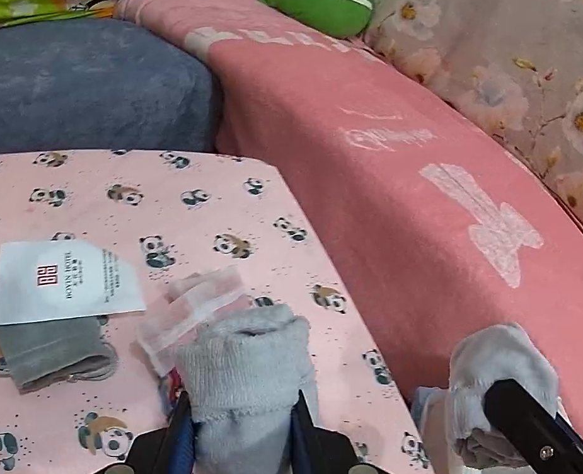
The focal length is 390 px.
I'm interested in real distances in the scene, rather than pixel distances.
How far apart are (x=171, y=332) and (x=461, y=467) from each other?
26.0cm

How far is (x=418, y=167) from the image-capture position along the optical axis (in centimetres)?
56.0

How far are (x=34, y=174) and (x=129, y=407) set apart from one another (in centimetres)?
25.7

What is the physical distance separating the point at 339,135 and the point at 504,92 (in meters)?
0.69

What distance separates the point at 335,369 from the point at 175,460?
24.3 centimetres

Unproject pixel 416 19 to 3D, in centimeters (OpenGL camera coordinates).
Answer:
(38.7, 66.1, -99.2)

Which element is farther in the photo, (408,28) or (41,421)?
(408,28)

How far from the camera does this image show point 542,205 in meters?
0.77

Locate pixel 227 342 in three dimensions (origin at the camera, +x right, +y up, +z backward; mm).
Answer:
(-17, -28, -101)

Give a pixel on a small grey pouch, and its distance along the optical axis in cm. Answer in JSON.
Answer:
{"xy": [57, 351], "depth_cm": 20.7}

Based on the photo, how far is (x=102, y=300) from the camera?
0.25 meters

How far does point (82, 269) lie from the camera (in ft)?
0.82

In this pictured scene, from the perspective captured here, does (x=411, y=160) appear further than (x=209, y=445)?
Yes

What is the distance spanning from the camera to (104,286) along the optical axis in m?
0.26

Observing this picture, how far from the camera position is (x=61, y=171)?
34.2 centimetres

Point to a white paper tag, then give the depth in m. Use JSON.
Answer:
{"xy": [66, 285], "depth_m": 0.241}

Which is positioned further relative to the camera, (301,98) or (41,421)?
(301,98)

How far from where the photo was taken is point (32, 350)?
20.1 centimetres

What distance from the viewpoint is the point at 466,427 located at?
0.13 metres
